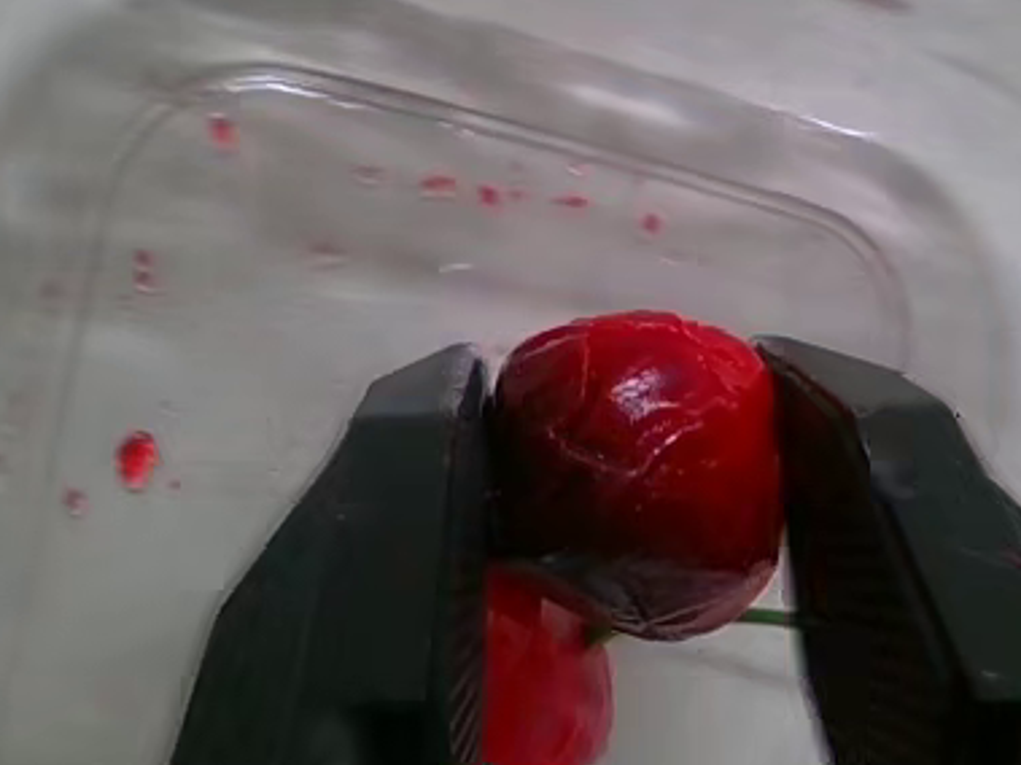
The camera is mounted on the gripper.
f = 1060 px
How wide is the red cherry near 637,437, so I know how far to open the claw?
A) 1.7 inches
B) 3.0 inches
C) 0.9 inches
C) 0.9 inches
